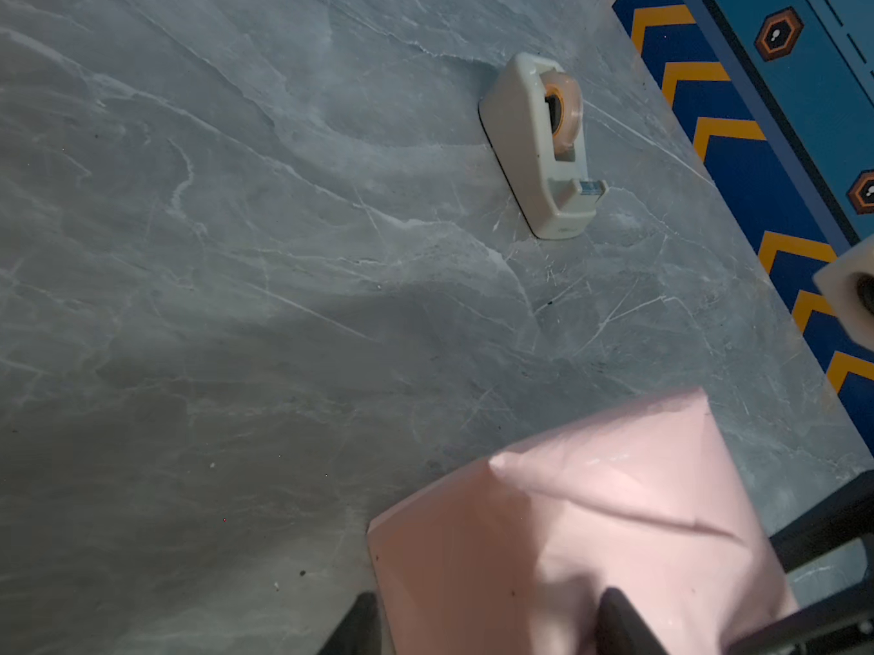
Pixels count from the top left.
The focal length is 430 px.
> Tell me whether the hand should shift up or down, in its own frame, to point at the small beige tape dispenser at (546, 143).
up
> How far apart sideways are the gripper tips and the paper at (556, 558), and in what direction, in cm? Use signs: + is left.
-1.4
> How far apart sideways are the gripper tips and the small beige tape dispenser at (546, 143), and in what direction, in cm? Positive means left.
-4.4
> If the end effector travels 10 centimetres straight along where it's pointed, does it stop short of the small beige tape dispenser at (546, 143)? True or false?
true
